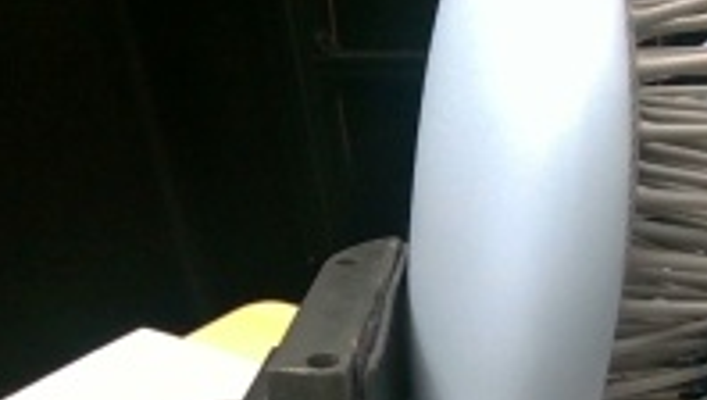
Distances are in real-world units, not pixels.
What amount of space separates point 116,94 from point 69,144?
10.8cm

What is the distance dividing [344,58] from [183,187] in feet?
1.16

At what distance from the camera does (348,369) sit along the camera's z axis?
0.254 feet

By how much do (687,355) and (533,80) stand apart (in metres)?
0.04

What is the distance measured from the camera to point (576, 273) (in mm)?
71

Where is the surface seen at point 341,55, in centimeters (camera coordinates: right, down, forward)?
(-1.4, -24.6, 139.8)

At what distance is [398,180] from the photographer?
1.45 metres

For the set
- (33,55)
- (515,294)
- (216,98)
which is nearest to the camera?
(515,294)

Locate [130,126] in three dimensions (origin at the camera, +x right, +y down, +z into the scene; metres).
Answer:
(-0.348, -0.112, 1.345)

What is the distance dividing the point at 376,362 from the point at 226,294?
4.725 feet

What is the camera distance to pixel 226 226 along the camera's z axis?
148.1 cm

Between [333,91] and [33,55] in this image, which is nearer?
[33,55]

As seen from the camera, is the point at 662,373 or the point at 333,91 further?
the point at 333,91

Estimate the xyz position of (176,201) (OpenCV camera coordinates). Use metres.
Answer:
(-0.295, 0.007, 1.416)

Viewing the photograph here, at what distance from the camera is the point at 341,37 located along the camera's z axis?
1.45m

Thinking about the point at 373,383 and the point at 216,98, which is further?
the point at 216,98

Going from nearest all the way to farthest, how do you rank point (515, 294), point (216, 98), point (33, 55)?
point (515, 294) < point (33, 55) < point (216, 98)

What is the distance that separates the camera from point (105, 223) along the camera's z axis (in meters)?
1.33

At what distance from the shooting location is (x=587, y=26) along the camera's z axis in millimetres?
73

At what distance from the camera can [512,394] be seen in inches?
2.93

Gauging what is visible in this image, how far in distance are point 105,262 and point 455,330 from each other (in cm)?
132.5

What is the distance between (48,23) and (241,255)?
1.629 feet

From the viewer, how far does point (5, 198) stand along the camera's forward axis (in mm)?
1225
